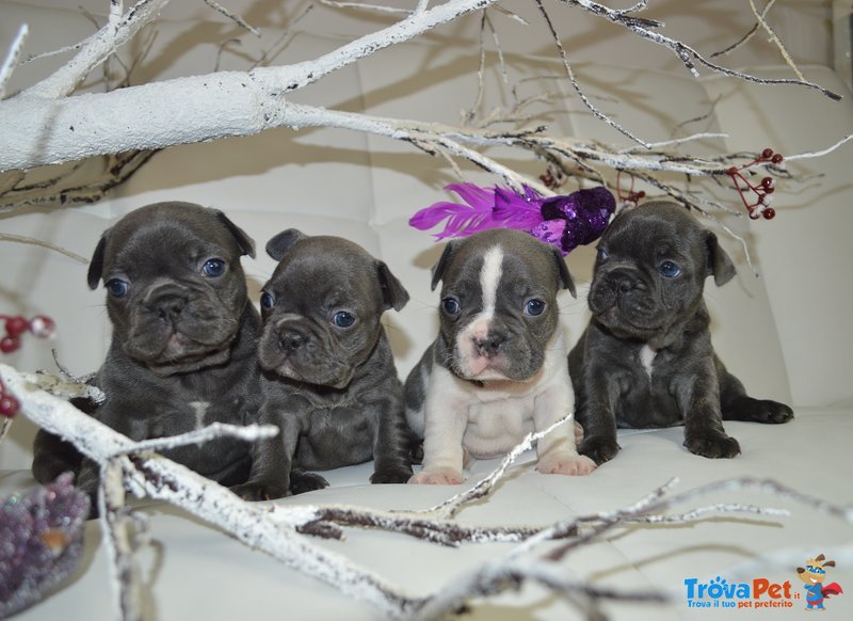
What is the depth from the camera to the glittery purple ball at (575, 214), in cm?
62.8
